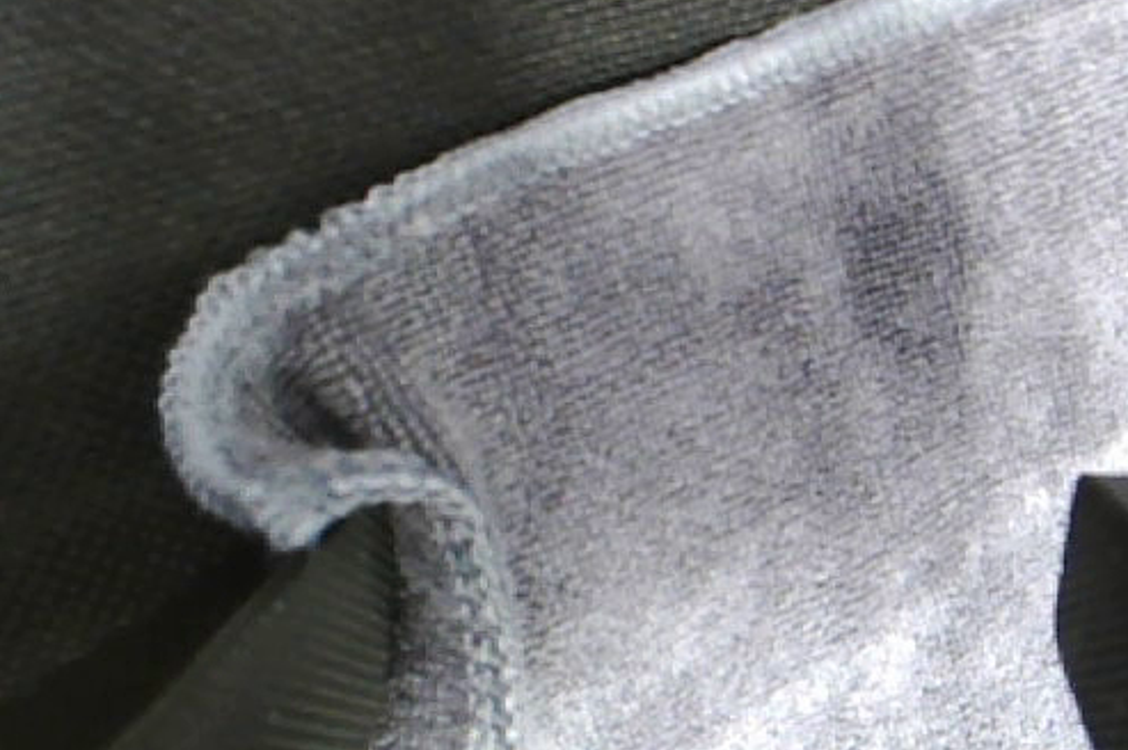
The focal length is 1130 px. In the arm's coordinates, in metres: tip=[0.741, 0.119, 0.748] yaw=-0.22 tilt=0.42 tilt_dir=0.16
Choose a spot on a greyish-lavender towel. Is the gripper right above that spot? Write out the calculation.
Greyish-lavender towel: pixel (726, 371)
Spot straight below the gripper: (685, 516)
Offset right in the image ≈ 0.005 m
Offset up in the image ≈ 0.016 m
Image right, in the arm's axes = (cos(yaw), sin(yaw)) = (cos(-0.22), sin(-0.22)) = (0.976, -0.218)
Image up, in the arm's axes = (-sin(yaw), cos(yaw)) = (0.218, 0.976)
Move = offset right * image right + offset up * image up = 0.005 * (0.976, -0.218) + 0.016 * (0.218, 0.976) = (0.008, 0.015) m
Goal = tip + move = (0.741, 0.119) + (0.008, 0.015) = (0.749, 0.134) m
Length of the move = sqrt(0.008^2 + 0.015^2) = 0.017 m
Lined up (within 0.02 m)? 0.017 < 0.02, so yes
